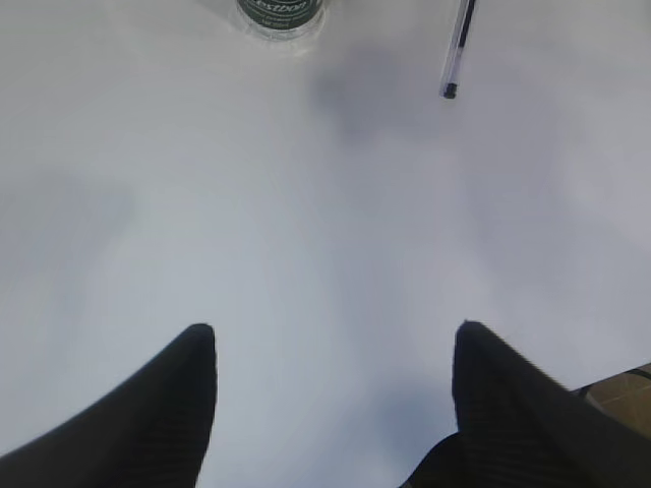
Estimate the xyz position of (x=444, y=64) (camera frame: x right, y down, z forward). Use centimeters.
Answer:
(8.5, -11.7, 36.2)

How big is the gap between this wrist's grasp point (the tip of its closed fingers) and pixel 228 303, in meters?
0.230

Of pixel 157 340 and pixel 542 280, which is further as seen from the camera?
pixel 542 280

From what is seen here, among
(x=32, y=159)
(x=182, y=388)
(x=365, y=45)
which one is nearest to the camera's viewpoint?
(x=182, y=388)

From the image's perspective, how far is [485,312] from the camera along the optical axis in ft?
1.189

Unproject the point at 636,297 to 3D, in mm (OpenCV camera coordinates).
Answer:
(232, 52, 378)

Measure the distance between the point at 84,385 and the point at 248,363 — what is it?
0.104 m

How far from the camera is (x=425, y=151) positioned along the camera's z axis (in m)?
0.359

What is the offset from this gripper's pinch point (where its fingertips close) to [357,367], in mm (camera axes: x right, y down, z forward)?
(20, 66, 229)

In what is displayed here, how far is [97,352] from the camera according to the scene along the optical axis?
12.88 inches

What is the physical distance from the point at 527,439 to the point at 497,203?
30.3cm

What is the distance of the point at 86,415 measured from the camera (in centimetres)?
8.0

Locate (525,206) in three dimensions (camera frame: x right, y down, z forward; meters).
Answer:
(0.146, -0.015, 0.368)

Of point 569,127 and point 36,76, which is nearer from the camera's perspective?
point 36,76

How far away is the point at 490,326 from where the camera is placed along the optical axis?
0.363 m

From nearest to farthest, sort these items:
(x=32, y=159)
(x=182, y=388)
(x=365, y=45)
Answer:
1. (x=182, y=388)
2. (x=32, y=159)
3. (x=365, y=45)

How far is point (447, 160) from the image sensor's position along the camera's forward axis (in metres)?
0.361

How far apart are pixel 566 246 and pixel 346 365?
0.602ft

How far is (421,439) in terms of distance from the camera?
35.5 centimetres

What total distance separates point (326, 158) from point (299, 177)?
2.3cm

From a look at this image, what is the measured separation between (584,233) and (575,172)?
0.046 m

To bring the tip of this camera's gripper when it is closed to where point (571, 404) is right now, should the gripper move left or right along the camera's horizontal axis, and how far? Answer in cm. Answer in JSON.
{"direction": "right", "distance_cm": 3.8}

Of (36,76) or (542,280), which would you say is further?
(542,280)

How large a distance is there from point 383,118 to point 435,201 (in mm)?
70

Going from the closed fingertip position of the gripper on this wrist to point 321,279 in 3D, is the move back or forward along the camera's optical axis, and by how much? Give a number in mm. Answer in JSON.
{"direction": "forward", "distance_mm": 227}

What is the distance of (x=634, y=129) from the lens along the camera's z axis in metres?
0.381

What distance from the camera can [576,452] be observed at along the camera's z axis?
0.068m
